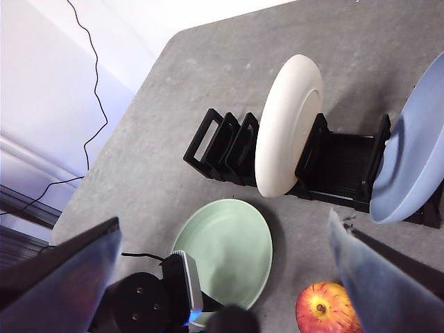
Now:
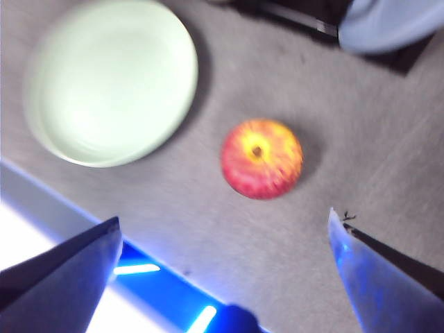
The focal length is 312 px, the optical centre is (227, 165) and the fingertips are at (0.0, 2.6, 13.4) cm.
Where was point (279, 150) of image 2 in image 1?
[336, 306]
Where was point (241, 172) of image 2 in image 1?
[310, 326]
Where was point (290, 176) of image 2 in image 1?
[350, 328]
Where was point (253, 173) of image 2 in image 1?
[319, 326]
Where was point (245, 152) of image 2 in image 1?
[311, 310]
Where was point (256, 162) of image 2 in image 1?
[320, 317]
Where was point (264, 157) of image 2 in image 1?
[326, 312]
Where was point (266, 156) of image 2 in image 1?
[326, 311]
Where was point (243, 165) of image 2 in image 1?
[310, 320]
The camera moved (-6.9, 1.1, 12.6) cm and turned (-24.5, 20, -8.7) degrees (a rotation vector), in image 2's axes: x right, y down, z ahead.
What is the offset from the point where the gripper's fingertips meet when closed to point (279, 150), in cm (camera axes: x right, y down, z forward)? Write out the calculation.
Same point in image 1: (336, 306)
Lens distortion: small
Corrected for the turn = (336, 306) rotated by (24.5, -20, 8.7) degrees = (208, 165)
Disparity in x = 208 - 279 = -71 px
Pixels from centre = 208 - 227 = -19 px
Depth = (focal length × move right - pixels from centre × move ahead) / disparity = (312 × (-6.9) - (-19) × 12.6) / (-71) = (-2152.8 - (-239.4)) / (-71) = -1913.4 / (-71) = 26.9 cm
Right of the camera = (x - centre x) × depth / focal length = (279 - 227) × 26.9 / 312 = 4.5 cm
Down from the camera = (y - centre y) × depth / focal length = (150 - 165) × 26.9 / 312 = -1.3 cm
Offset = (right, down, depth) - fingertips = (4.5, -1.3, 26.9) - (0.0, 2.6, 13.4) = (4.5, -3.9, 13.5) cm
Would closing now pinch that exact spot? no
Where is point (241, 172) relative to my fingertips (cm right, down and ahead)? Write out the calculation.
Same point in image 1: (310, 326)
Lens distortion: small
Corrected for the turn = (310, 326) rotated by (24.5, -20, 8.7) degrees = (183, 179)
Disparity in x = 183 - 241 = -58 px
Pixels from centre = 183 - 227 = -44 px
Depth = (focal length × move right - pixels from centre × move ahead) / disparity = (312 × (-6.9) - (-44) × 12.6) / (-58) = (-2152.8 - (-554.4)) / (-58) = -1598.4 / (-58) = 27.6 cm
Right of the camera = (x - centre x) × depth / focal length = (241 - 227) × 27.6 / 312 = 1.2 cm
Down from the camera = (y - centre y) × depth / focal length = (172 - 165) × 27.6 / 312 = 0.6 cm
Offset = (right, down, depth) - fingertips = (1.2, 0.6, 27.6) - (0.0, 2.6, 13.4) = (1.2, -2.0, 14.2) cm
Would closing now pinch that exact spot? no
